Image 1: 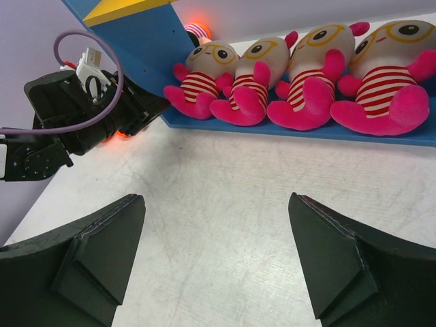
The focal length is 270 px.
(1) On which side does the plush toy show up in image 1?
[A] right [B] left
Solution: A
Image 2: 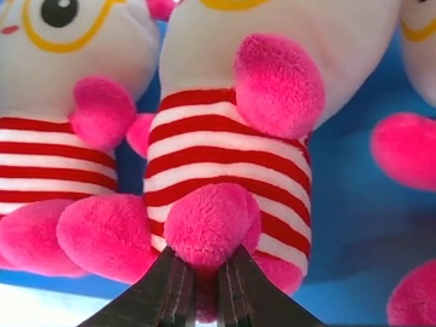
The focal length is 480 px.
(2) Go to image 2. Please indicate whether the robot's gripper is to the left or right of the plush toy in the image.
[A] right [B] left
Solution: A
